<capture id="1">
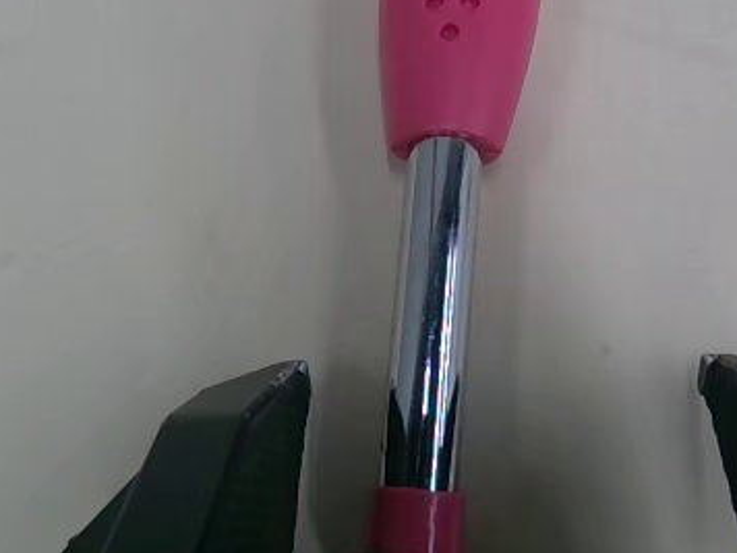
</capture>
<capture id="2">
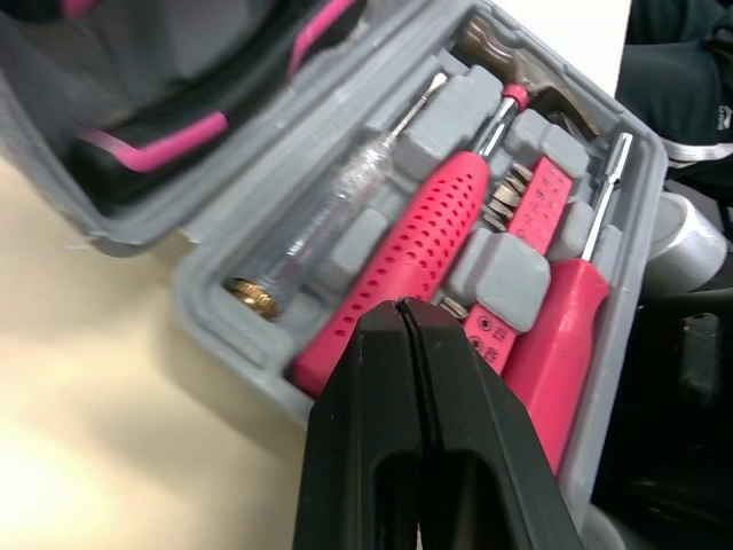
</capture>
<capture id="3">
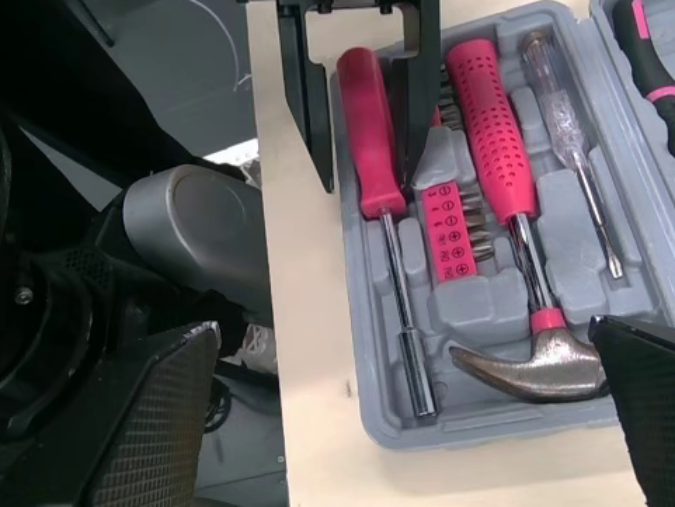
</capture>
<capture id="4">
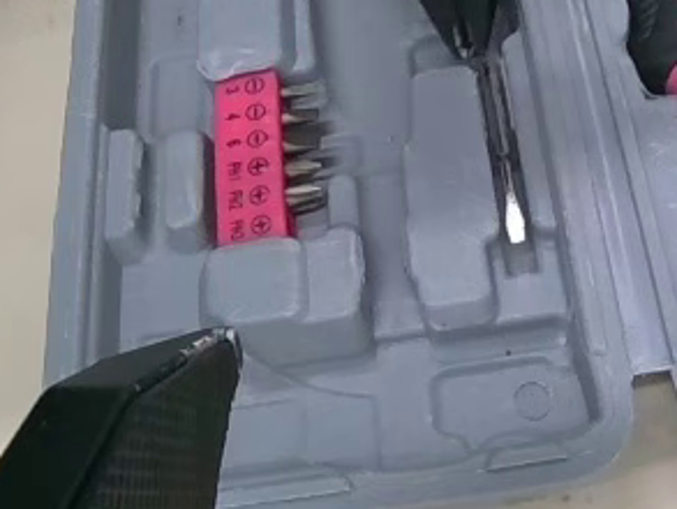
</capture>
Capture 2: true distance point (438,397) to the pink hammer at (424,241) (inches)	3
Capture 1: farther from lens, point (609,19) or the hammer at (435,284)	point (609,19)
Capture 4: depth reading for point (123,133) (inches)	9
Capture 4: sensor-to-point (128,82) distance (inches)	10
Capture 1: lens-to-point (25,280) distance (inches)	4
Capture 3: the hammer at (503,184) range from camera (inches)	9
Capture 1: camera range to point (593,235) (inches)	4
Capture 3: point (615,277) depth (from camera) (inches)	8
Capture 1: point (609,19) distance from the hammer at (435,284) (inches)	2
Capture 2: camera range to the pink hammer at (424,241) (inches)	5
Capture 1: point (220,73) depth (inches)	5
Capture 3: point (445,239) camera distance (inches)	9
